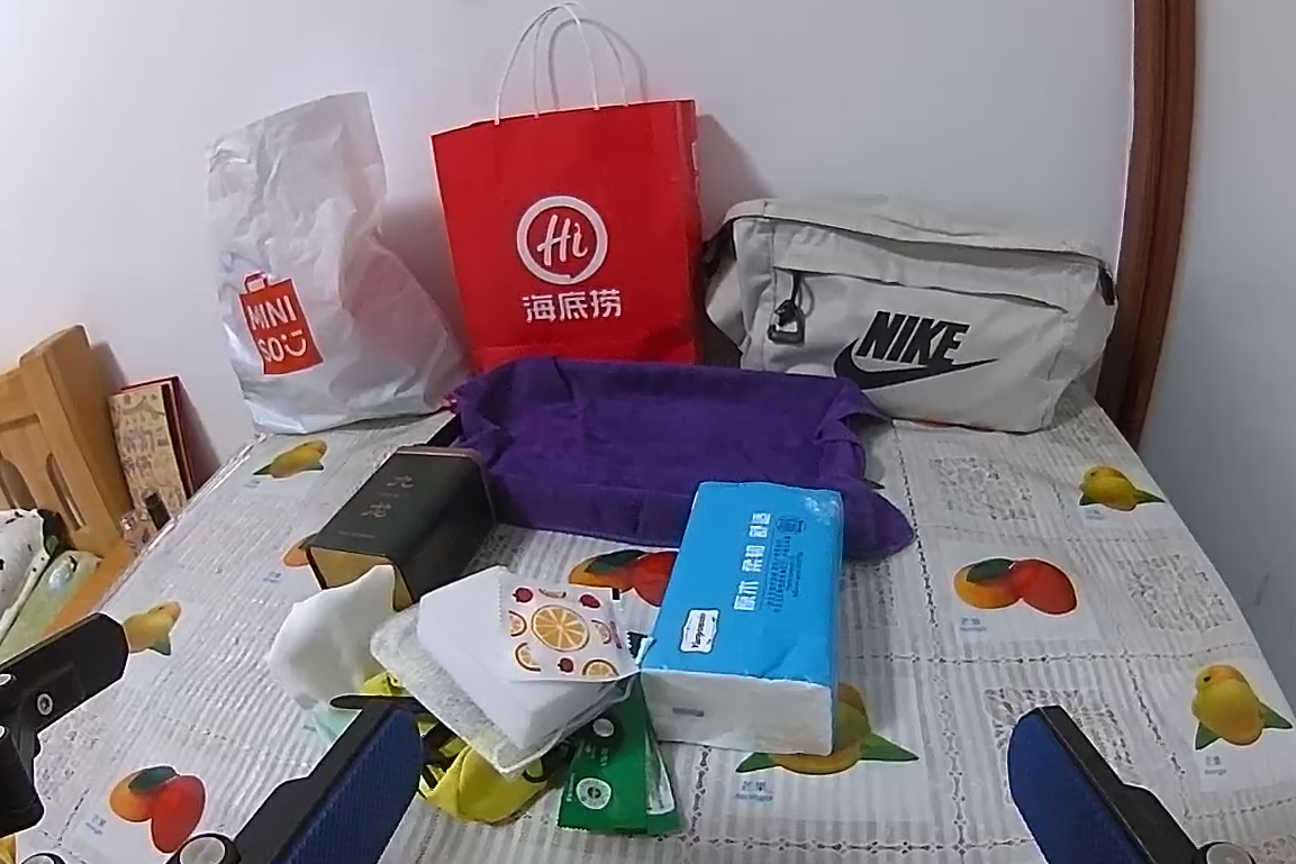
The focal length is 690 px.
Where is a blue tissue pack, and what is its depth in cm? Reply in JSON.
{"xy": [742, 655], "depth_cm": 30.6}
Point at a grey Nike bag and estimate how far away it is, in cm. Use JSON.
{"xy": [948, 315], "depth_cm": 54.8}
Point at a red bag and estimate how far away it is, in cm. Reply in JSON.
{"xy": [573, 214], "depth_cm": 56.9}
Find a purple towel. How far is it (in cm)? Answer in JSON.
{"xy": [591, 447], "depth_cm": 57.2}
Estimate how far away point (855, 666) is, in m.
0.37
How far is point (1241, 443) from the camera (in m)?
0.53
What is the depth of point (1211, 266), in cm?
54.9
